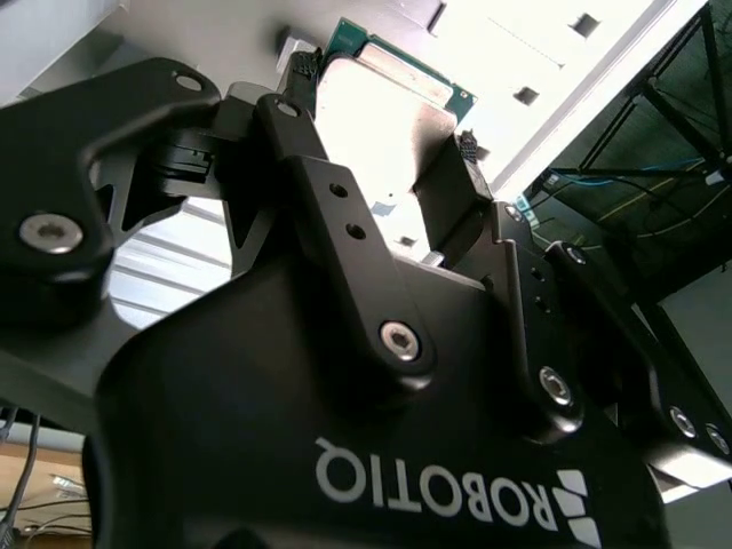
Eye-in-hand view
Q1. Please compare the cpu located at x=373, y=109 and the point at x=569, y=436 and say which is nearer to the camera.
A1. The point at x=569, y=436

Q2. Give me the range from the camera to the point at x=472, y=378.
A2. 8.3 cm

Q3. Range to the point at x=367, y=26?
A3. 20.3 cm

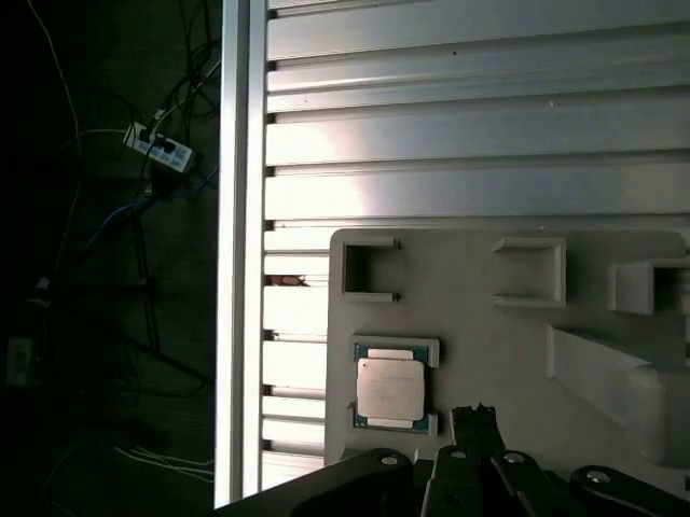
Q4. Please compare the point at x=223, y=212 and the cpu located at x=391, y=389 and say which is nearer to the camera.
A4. The cpu located at x=391, y=389

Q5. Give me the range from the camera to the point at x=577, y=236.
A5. 25.9 cm

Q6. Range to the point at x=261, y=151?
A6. 31.3 cm

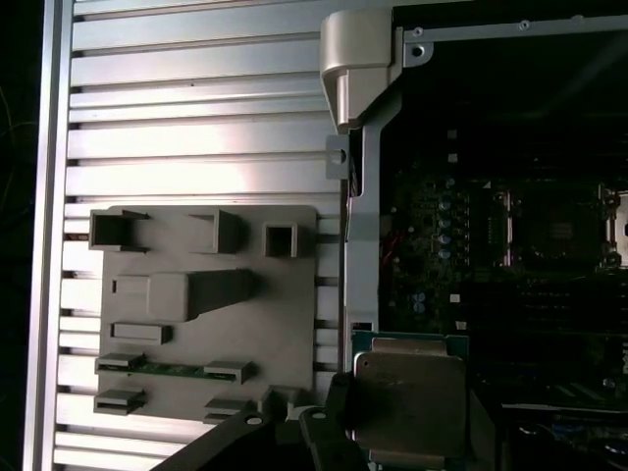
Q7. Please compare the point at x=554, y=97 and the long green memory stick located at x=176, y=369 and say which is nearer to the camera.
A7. The point at x=554, y=97

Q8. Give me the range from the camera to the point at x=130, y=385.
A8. 37.5 cm

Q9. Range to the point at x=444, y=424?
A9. 13.9 cm

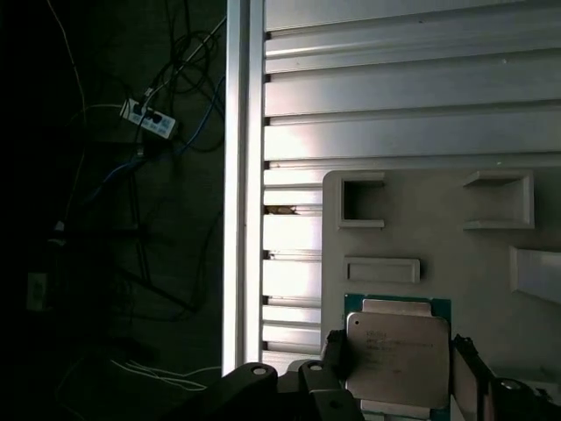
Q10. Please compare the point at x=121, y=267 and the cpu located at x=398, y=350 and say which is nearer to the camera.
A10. The cpu located at x=398, y=350

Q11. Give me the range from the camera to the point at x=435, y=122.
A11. 27.5 cm

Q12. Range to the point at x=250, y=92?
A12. 31.0 cm

